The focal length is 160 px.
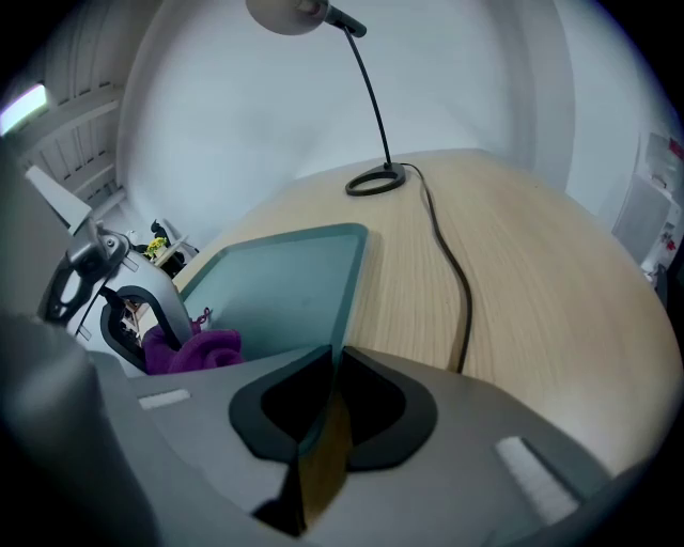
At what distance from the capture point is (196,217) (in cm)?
133.1

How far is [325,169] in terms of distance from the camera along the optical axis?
29.63 inches

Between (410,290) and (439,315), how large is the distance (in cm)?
3.2

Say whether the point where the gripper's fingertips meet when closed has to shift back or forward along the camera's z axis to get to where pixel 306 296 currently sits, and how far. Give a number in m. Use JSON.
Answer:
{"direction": "forward", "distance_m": 0.051}

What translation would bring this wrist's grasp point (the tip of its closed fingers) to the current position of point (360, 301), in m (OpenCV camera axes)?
(0.023, -0.027, 0.032)

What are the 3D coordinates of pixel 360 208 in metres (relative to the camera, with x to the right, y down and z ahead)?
(0.032, -0.112, 0.273)

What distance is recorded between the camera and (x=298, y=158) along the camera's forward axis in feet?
2.423

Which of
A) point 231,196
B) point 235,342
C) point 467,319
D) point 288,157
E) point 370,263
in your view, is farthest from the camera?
point 231,196

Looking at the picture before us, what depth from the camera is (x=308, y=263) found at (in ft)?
0.643

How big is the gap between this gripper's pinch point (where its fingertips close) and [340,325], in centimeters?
2.2

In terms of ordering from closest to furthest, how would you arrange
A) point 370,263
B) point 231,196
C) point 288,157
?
point 370,263, point 288,157, point 231,196

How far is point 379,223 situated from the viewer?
219 mm

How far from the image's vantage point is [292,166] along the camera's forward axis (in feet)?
2.546

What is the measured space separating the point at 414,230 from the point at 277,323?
18.7cm

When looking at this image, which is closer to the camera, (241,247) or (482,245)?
(482,245)

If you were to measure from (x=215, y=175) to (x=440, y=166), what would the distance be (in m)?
1.415

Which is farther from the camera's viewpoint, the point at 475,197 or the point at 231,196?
the point at 231,196

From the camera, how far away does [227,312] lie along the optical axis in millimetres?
173

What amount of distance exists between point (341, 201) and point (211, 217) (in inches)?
63.23

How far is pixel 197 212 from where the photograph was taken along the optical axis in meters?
1.262

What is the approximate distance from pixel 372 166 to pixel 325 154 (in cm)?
32.7

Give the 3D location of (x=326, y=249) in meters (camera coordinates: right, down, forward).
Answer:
(-0.021, -0.030, 0.208)

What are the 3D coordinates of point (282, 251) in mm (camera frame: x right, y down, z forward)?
(-92, -32, 239)

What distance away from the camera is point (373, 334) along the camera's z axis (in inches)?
4.44

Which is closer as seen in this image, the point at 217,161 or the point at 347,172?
the point at 347,172

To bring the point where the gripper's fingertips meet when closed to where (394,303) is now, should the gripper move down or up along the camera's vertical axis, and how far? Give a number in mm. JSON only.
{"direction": "up", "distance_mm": 27}

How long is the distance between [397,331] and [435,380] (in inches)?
2.02
